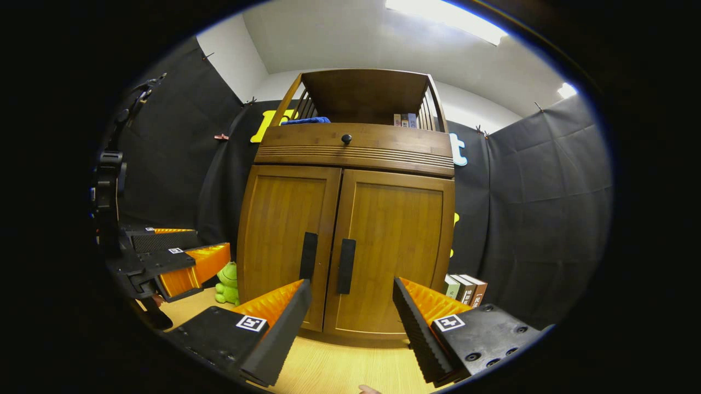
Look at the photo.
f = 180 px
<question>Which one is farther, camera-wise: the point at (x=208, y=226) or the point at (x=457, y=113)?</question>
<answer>The point at (x=457, y=113).</answer>
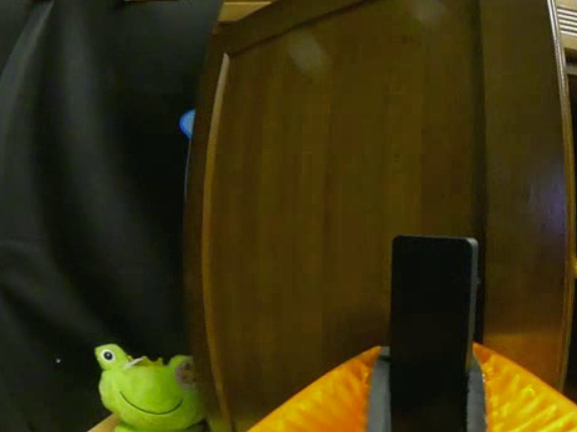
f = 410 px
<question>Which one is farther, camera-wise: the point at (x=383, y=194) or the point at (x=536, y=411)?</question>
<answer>The point at (x=383, y=194).</answer>
